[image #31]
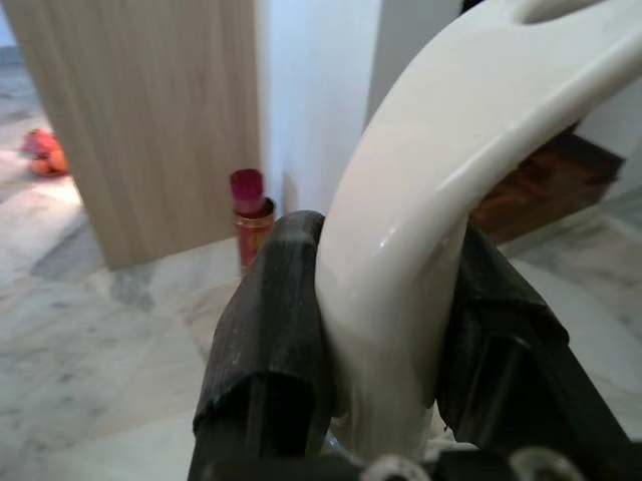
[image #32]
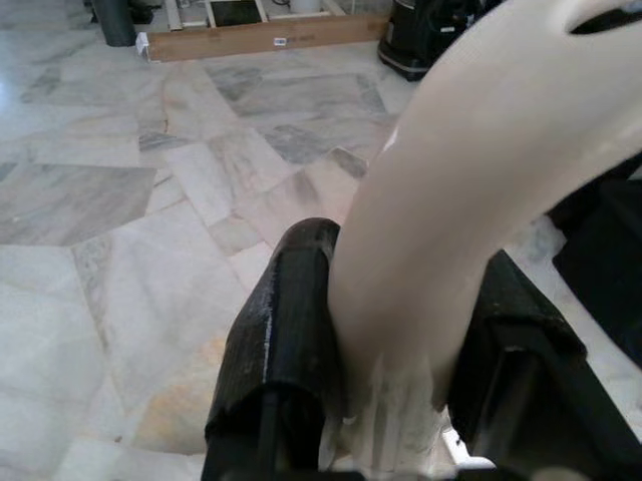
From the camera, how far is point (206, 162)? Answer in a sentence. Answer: Along the camera's viewing axis, point (206, 162) is 1214 mm out.
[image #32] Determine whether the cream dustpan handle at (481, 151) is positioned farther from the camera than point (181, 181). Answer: no
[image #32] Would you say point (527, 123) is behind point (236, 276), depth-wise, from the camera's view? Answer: no
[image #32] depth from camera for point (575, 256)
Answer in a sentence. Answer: Point (575, 256) has a depth from the camera of 989 mm.
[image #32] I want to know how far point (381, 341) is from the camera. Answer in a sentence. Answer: Point (381, 341) sits 61 mm from the camera.
